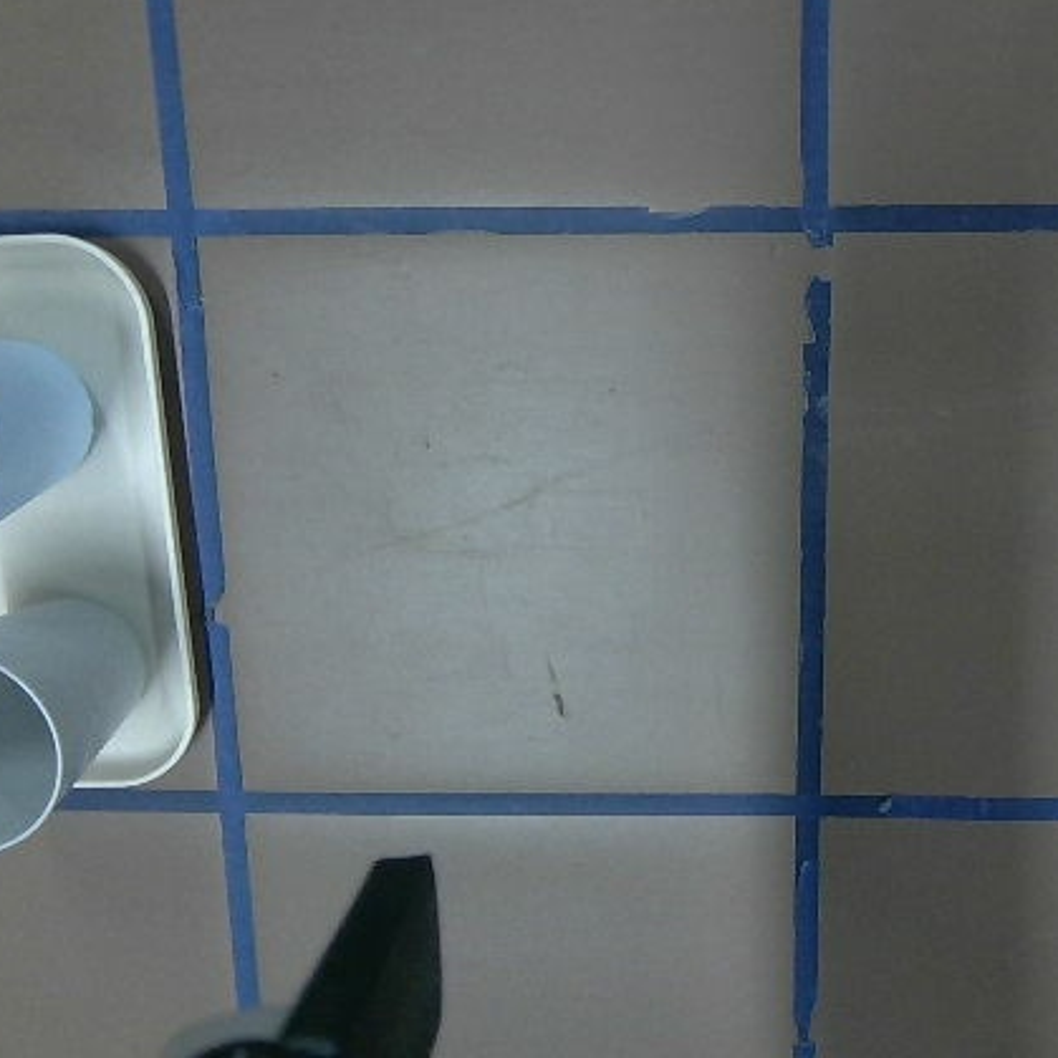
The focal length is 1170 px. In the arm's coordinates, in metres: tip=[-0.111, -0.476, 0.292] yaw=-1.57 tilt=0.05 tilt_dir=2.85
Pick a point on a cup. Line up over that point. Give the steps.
Cup: at (1, 705)
Going straight down, the gripper lands at: (744, 478)
Offset right in the image ≈ -0.291 m
Offset up in the image ≈ -0.082 m
Image right, in the arm's axes = (cos(yaw), sin(yaw)) = (cos(-1.57), sin(-1.57)) = (0.001, -1.000)
Image up, in the arm's axes = (-sin(yaw), cos(yaw)) = (1.000, 0.001)
Move = offset right × image right + offset up × image up = -0.291 × (0.001, -1.000) + (-0.082) × (1.000, 0.001) = (-0.082, 0.291) m
Goal = tip + move = (-0.111, -0.476) + (-0.082, 0.291) = (-0.193, -0.185) m
Distance to move = √((-0.082)² + 0.291²) = 0.302 m
Already lined up (within 0.02 m)? 0.302 ≥ 0.02, so no
